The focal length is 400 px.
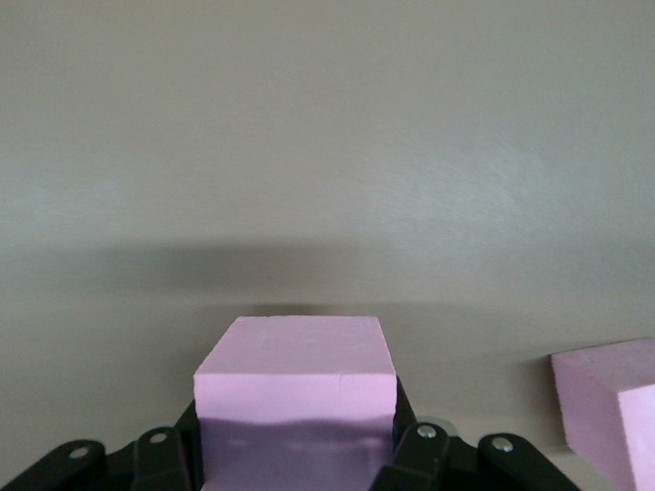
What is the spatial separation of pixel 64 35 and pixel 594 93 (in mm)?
326

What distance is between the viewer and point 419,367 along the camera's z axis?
244mm

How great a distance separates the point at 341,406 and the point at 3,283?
0.822ft

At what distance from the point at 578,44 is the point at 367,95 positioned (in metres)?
0.13

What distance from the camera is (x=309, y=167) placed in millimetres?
242

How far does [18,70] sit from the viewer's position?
245 millimetres

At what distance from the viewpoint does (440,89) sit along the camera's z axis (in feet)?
0.78

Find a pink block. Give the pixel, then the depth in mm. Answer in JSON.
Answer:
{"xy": [295, 374], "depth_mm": 119}

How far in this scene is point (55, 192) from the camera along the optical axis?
0.25 metres

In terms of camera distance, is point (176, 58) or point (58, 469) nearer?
point (58, 469)

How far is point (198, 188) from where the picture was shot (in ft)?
0.80

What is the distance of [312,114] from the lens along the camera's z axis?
241mm

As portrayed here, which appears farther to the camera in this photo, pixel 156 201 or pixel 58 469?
pixel 156 201

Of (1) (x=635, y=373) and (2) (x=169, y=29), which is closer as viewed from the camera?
(1) (x=635, y=373)

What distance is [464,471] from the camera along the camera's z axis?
102 mm

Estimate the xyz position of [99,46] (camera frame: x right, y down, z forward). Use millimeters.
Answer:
(-143, -125, 244)

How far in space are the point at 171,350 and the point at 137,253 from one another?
0.212 feet

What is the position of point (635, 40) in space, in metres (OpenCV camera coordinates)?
(0.181, -0.123, 0.234)
